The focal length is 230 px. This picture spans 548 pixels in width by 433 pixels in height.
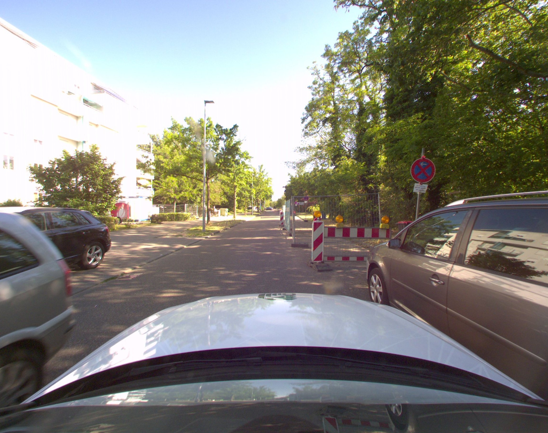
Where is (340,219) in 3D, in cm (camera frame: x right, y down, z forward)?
(537, 17, 1872)

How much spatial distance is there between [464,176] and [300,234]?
853 centimetres

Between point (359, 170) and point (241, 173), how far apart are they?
2185 cm

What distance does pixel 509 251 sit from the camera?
5.47 ft

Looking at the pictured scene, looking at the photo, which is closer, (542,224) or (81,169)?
(542,224)

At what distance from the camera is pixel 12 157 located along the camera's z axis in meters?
18.8

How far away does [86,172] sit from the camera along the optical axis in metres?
13.7

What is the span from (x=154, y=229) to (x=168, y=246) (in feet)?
25.6

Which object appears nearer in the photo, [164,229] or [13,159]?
[164,229]

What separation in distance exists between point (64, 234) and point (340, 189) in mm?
17776

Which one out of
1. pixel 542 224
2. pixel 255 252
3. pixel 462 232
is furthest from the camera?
pixel 255 252

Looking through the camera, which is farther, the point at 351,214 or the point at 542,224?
the point at 351,214

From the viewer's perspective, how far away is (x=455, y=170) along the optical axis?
600 cm

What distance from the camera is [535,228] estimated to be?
1.51 metres

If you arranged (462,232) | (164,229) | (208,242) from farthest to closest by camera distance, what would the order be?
(164,229), (208,242), (462,232)

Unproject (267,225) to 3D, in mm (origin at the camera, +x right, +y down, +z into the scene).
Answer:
(-608, 743, 21041)

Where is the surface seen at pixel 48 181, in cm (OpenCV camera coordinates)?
(-1288, -198, 1314)

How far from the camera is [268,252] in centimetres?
795

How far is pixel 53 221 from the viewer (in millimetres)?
2156

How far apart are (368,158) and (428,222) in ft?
42.8

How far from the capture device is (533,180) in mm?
5119

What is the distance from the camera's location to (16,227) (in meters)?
1.78

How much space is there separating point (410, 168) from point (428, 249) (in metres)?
3.52
